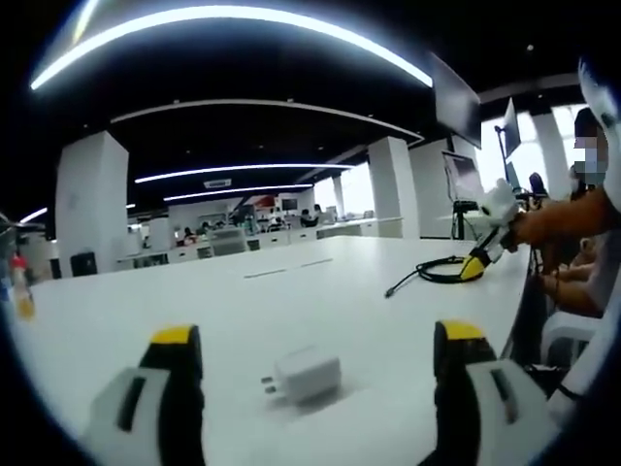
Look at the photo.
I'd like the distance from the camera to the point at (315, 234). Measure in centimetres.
Roughly 293.9 cm.
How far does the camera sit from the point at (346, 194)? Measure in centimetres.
Roughly 650.5 cm.
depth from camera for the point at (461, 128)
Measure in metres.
Roughly 0.684 m.
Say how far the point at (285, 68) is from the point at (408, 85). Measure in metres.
Roughly 2.039 m.
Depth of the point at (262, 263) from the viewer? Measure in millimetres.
Roughly 768 mm.
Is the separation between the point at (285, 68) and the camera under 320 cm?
Yes.
